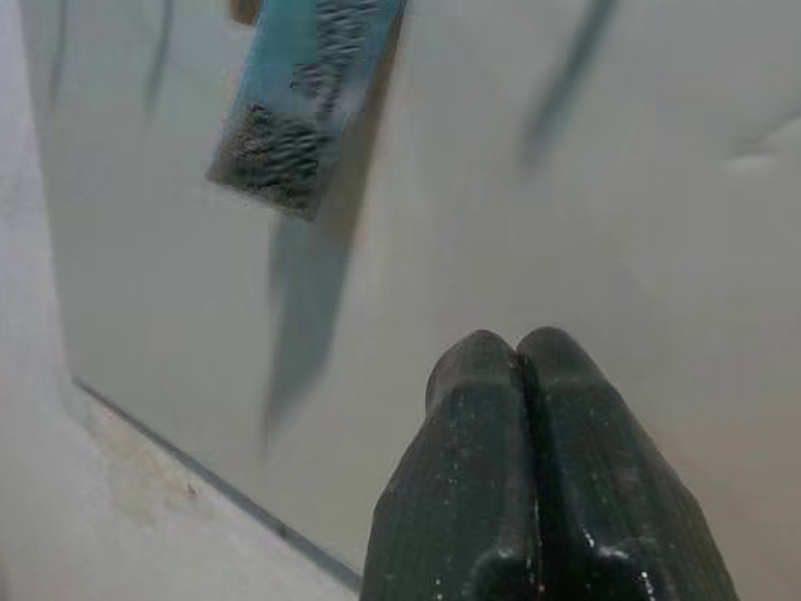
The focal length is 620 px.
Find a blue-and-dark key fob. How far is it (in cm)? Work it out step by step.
Pixel: (306, 82)
Opposite edges: (247, 60), (366, 95)
Apparent span = √((366 − 247)² + (95 − 60)²) = 124 px
Actual span ≈ 2.1 cm
Distance = focal length × actual span / apparent span = 620 × 2.1 / 124 = 10.5 cm
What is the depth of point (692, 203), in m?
0.085
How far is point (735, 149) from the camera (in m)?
0.080
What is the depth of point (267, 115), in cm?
11.2
